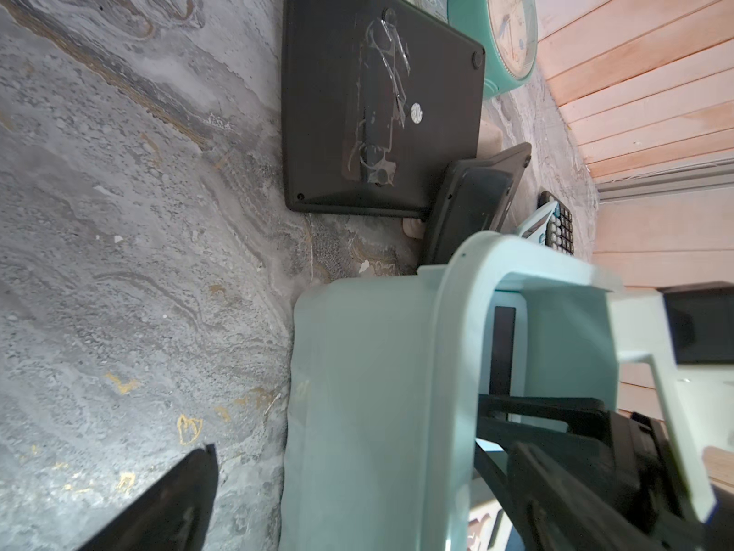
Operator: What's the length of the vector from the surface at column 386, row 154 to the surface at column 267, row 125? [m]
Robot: About 0.077 m apart.
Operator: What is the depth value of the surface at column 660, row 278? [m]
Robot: 0.624 m or so.
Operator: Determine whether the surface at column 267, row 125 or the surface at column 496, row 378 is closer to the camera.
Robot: The surface at column 267, row 125 is nearer the lens.
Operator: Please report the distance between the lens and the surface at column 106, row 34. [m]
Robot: 0.142 m, roughly.
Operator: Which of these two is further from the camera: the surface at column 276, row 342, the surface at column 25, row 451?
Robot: I'd go with the surface at column 276, row 342.
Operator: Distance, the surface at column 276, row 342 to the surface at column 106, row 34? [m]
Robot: Best guess: 0.169 m.
